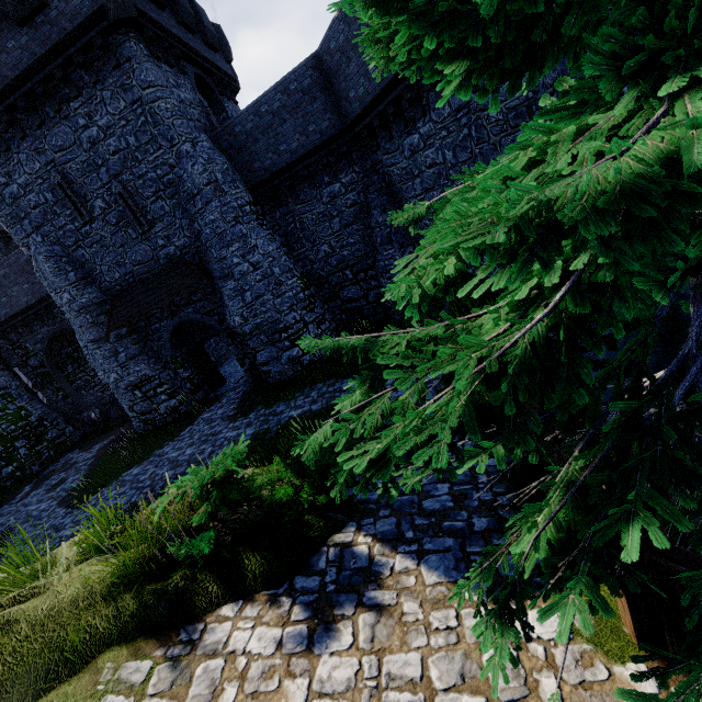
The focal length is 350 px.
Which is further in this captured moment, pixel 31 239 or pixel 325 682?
pixel 31 239

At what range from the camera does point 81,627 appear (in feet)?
13.4

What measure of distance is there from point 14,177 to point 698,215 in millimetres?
21415

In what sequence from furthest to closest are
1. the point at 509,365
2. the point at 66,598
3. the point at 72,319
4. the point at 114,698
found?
the point at 72,319 > the point at 66,598 > the point at 114,698 > the point at 509,365

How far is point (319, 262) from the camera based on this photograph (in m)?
17.3

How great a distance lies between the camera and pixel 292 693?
320 cm

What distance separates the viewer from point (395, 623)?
3.59 meters

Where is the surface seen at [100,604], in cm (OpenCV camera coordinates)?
(-309, 313, 432)

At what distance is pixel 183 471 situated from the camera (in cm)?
1235

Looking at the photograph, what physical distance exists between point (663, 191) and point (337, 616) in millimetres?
4477

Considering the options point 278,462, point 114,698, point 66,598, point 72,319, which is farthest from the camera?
point 72,319

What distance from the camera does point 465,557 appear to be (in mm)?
4125

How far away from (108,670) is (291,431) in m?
7.50

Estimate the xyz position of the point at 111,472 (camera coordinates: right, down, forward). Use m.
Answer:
(-10.64, 5.38, 15.59)

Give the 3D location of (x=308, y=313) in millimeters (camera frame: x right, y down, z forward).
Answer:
(-1899, -1701, 15781)

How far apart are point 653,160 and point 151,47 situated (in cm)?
1809

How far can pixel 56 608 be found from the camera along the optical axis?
439 cm

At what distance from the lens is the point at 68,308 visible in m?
16.4

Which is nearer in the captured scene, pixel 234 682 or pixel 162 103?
pixel 234 682

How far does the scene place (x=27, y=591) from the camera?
15.5 ft

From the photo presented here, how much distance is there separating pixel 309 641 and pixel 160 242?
16.1 m

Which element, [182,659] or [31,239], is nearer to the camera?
[182,659]

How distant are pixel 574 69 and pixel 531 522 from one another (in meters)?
3.06
